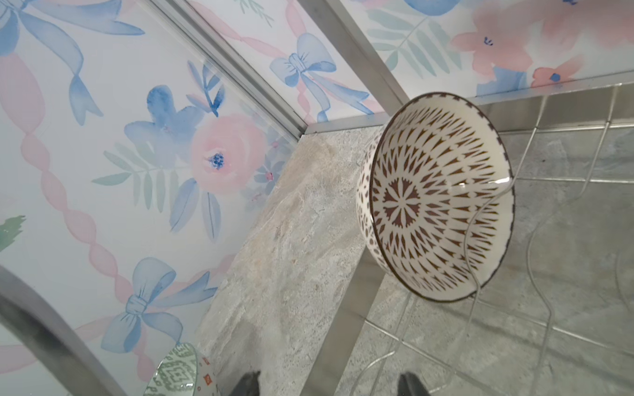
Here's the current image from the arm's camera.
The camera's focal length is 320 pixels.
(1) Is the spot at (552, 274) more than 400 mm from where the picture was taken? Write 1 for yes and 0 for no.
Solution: 0
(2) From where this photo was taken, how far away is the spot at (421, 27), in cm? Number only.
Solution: 31.9
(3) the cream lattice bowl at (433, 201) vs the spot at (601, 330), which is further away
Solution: cream lattice bowl at (433, 201)
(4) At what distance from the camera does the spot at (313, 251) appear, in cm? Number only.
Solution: 38.2
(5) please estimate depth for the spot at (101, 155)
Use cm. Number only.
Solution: 46.6
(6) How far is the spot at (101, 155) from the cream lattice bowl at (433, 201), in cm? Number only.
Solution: 46.3
